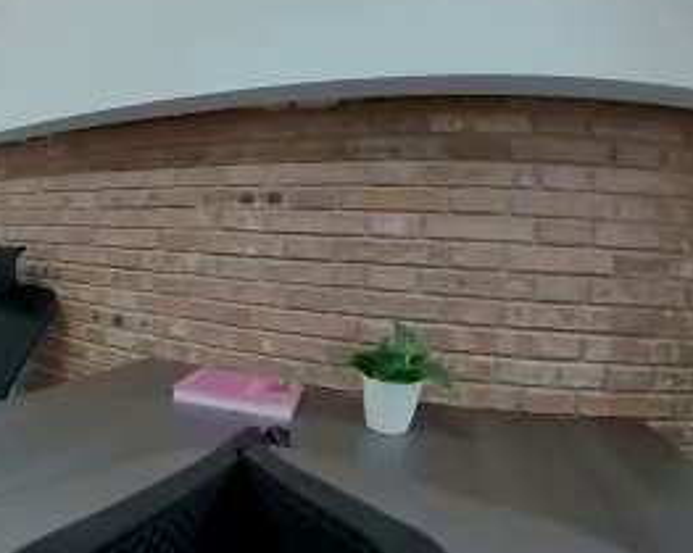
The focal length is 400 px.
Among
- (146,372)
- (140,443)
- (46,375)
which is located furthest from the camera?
(46,375)

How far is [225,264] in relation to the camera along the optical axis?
918 mm

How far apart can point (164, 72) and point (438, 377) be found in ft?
2.881

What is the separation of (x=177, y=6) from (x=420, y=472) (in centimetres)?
110.8

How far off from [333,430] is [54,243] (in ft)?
3.314

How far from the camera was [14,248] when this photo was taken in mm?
891

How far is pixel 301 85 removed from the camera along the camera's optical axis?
0.765m

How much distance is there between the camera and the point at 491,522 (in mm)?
442

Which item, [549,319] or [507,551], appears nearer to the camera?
[507,551]

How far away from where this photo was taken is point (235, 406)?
685 millimetres

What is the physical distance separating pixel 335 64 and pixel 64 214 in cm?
92.0

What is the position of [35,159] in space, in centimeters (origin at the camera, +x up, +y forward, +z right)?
(39.6, 102.8, -102.6)

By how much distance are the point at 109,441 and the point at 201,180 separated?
0.661 meters

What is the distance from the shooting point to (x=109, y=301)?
3.180 feet

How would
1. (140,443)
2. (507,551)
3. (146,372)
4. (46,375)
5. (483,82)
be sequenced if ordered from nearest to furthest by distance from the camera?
(507,551) < (140,443) < (483,82) < (146,372) < (46,375)

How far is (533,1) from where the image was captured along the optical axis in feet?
2.222

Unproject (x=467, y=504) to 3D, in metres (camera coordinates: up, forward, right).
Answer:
(-0.286, 0.482, 0.163)

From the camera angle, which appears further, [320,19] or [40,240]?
[40,240]

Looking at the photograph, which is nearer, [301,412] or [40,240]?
[301,412]

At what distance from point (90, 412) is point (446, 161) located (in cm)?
84.4

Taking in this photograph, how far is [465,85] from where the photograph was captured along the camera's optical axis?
0.744 metres

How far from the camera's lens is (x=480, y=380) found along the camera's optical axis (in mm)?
823

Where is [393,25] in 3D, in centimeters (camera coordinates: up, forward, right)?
(49.4, 72.1, 11.5)
